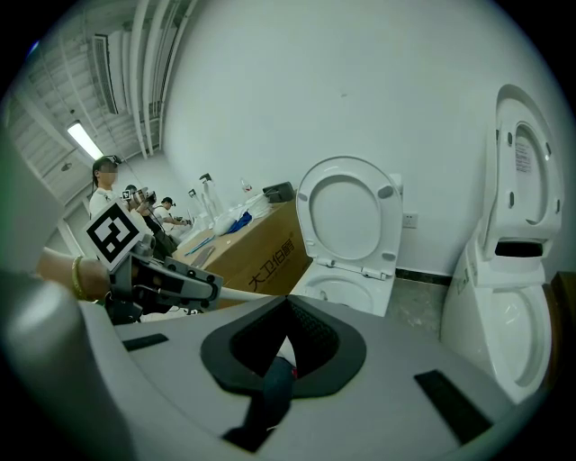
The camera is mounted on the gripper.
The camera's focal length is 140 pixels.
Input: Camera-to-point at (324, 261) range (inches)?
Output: About 22.3 inches.
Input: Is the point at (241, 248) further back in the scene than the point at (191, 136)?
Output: No.
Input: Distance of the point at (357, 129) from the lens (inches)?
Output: About 17.8 inches.
